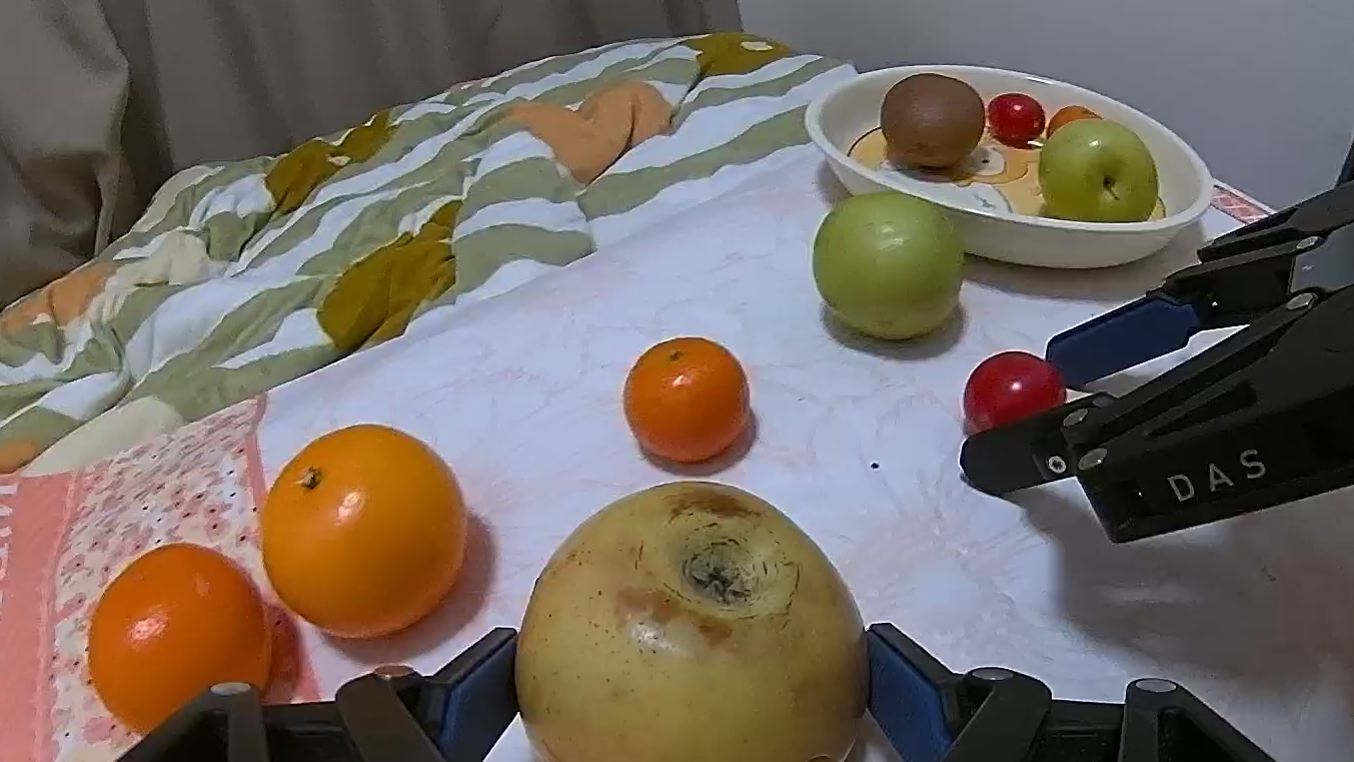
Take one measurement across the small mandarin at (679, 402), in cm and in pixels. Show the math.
Real size: about 3.7 cm
Endpoints: (623, 410), (749, 394)
Size in pixels = sqrt((749 - 623)^2 + (410 - 394)^2) = 127 px
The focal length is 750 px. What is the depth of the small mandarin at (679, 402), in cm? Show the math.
Depth = focal length * real size / size in pixels = 750 * 3.7 / 127 = 21.9 cm
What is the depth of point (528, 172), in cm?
71.8
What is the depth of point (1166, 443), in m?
0.120
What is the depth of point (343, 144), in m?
1.033
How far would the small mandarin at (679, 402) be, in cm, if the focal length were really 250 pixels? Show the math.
Depth = focal length * real size / size in pixels = 250 * 3.7 / 127 = 7.3 cm
